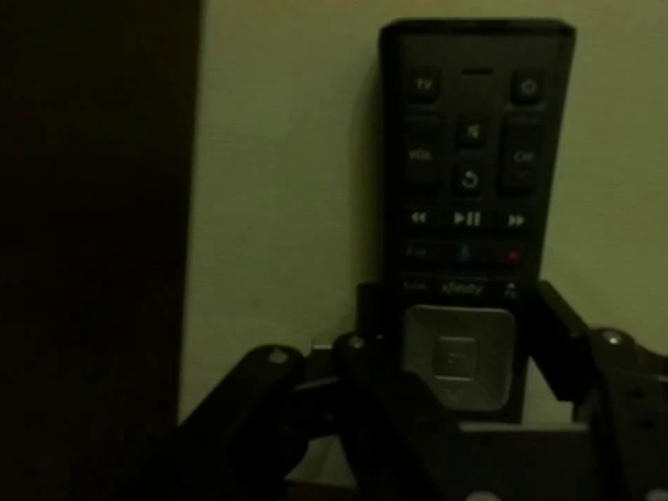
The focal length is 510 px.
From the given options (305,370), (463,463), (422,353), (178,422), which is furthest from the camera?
(178,422)

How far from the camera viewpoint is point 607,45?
14.6 cm

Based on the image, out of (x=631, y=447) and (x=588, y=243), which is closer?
(x=631, y=447)

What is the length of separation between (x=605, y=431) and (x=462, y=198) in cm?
6.7

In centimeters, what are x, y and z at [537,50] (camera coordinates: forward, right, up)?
(12.1, 4.9, 4.8)

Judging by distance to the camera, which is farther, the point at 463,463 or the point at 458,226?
the point at 458,226

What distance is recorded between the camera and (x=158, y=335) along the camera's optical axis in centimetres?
18.2

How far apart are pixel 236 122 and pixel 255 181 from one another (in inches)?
0.74

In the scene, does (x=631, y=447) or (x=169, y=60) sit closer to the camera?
(x=631, y=447)

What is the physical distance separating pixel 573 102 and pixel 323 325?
0.106 m

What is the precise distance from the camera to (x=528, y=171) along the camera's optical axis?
12.9cm

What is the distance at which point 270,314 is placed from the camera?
0.574 feet

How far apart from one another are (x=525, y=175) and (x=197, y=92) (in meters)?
0.099

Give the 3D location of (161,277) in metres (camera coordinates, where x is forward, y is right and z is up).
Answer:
(0.176, -0.058, -0.009)

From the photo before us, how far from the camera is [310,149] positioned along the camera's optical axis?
0.158 meters

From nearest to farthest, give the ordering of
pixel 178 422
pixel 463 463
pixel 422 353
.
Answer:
pixel 463 463
pixel 422 353
pixel 178 422

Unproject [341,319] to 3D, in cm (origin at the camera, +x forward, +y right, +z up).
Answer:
(17.3, 0.3, -2.3)

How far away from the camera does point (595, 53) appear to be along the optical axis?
0.147m

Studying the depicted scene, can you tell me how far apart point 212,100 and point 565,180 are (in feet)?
0.365

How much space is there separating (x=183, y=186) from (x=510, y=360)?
114mm

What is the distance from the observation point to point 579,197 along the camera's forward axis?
0.158 m

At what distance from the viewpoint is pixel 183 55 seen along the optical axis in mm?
155

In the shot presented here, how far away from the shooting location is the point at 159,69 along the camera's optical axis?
157mm
